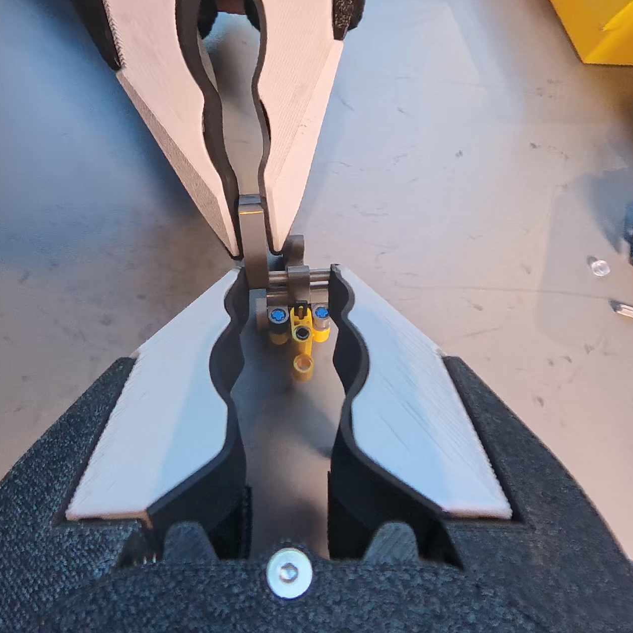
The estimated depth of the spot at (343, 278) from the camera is 0.126 m.
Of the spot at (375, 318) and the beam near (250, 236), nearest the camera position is the spot at (375, 318).
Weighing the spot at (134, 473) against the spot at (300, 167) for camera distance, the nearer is the spot at (134, 473).
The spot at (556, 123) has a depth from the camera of 0.245 m.
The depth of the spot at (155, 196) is 0.165 m.
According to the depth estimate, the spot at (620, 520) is 0.173 m from the camera.
